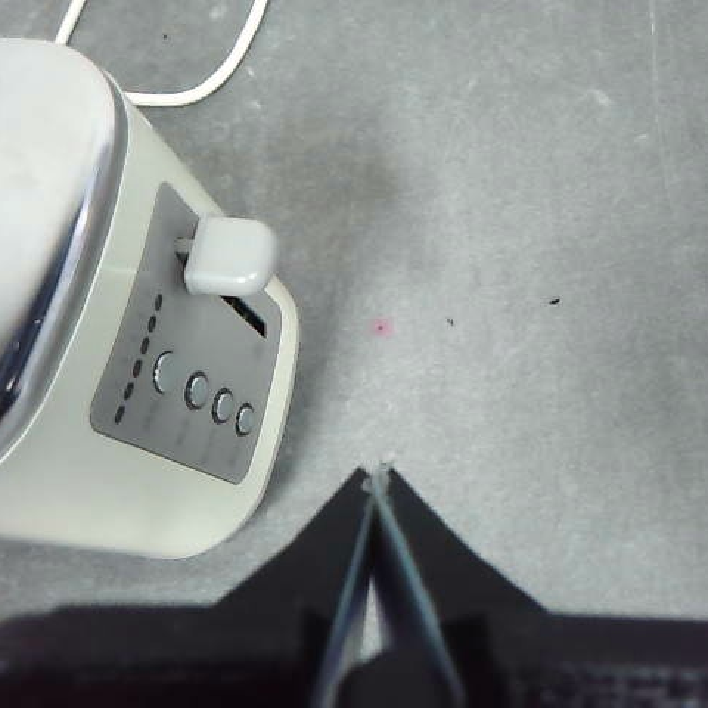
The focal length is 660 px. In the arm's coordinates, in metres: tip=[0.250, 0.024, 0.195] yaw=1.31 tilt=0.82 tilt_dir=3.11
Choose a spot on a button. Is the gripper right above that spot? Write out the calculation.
Button: pixel (223, 406)
Going straight down, the gripper lands at: (480, 574)
Offset right in the picture ≈ -0.088 m
Offset up in the picture ≈ 0.056 m
Picture right, in the arm's axes = (cos(yaw), sin(yaw)) = (cos(1.31), sin(1.31)) = (0.258, 0.966)
Picture up, in the arm's axes = (-sin(yaw), cos(yaw)) = (-0.966, 0.258)
Move = offset right × picture right + offset up × picture up = -0.088 × (0.258, 0.966) + 0.056 × (-0.966, 0.258) = (-0.077, -0.071) m
Target = tip + move = (0.250, 0.024) + (-0.077, -0.071) = (0.173, -0.047) m
Distance to move = √((-0.077)² + (-0.071)²) = 0.105 m
Lined up (within 0.02 m)? 0.105 ≥ 0.02, so no
